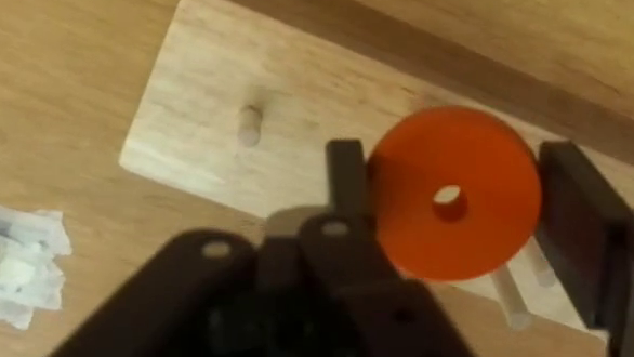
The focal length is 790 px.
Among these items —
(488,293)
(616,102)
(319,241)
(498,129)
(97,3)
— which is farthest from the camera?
(488,293)

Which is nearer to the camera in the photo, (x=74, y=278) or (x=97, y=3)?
(x=97, y=3)

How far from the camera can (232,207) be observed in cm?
22.6

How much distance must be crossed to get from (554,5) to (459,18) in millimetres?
25

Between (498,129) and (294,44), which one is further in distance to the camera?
(294,44)

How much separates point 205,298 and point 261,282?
0.046 feet

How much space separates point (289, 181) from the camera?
0.222 metres

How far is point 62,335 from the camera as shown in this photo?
0.250 meters

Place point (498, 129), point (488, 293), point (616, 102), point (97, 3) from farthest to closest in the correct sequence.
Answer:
point (488, 293) > point (616, 102) > point (97, 3) > point (498, 129)

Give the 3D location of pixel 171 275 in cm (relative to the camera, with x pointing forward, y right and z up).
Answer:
(11.3, -2.0, -1.3)

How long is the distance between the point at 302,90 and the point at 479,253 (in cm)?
6.9

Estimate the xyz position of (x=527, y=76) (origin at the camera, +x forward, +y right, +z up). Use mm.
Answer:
(216, 58, 28)

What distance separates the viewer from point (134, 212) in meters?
0.231

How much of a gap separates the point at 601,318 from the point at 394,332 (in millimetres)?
60

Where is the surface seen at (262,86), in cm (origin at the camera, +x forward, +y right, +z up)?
(20.4, -1.4, 2.4)

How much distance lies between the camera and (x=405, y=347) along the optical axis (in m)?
0.093

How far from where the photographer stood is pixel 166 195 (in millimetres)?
229

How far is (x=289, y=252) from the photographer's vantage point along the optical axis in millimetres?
129

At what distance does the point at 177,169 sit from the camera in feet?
0.704

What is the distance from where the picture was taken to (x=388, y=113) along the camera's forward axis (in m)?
0.212

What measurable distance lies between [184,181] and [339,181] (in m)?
0.082

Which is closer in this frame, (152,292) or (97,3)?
(152,292)

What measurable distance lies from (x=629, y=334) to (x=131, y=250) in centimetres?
15.4
